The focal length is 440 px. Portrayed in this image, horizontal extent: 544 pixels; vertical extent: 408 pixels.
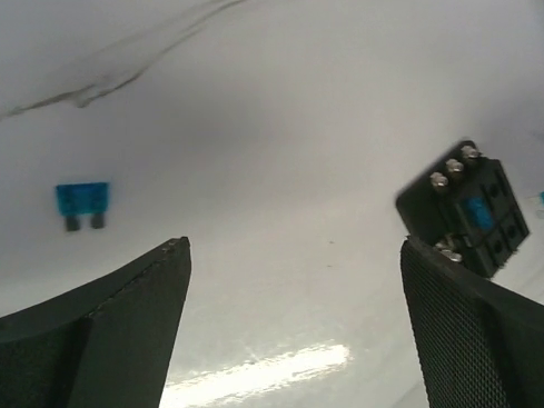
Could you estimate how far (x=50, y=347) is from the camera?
0.07 meters

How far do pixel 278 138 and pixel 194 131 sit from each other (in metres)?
0.04

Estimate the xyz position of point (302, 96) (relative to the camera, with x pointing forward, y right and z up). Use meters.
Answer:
(0.217, 0.015, 0.054)

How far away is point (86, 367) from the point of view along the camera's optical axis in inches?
3.25

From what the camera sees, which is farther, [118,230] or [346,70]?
[346,70]

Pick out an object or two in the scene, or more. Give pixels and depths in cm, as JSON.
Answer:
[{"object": "loose fuse", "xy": [81, 202], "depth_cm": 17.7}]

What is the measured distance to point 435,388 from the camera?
110 millimetres

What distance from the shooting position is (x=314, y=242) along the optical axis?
0.736 feet

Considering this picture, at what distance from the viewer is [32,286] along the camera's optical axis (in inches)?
6.85

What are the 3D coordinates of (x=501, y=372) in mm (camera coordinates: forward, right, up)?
(73, 39, -29)

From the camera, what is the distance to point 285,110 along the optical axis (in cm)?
21.4

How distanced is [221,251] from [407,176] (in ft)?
0.38

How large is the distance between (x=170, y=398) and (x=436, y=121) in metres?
0.21

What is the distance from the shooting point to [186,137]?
0.20 m

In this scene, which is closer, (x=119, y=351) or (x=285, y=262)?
(x=119, y=351)

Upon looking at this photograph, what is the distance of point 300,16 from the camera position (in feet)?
0.70

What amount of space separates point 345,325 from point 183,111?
138 mm

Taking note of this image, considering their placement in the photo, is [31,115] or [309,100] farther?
[309,100]
